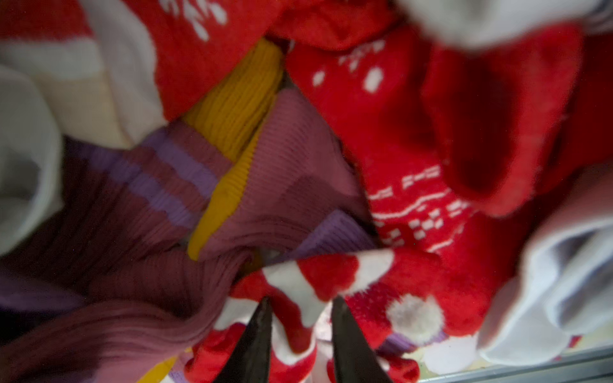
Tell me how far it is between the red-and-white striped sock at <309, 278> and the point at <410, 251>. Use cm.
4.1

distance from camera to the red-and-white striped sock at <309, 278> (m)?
0.087

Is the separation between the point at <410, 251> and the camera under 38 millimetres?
No

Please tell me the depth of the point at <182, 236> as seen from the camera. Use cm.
10.2

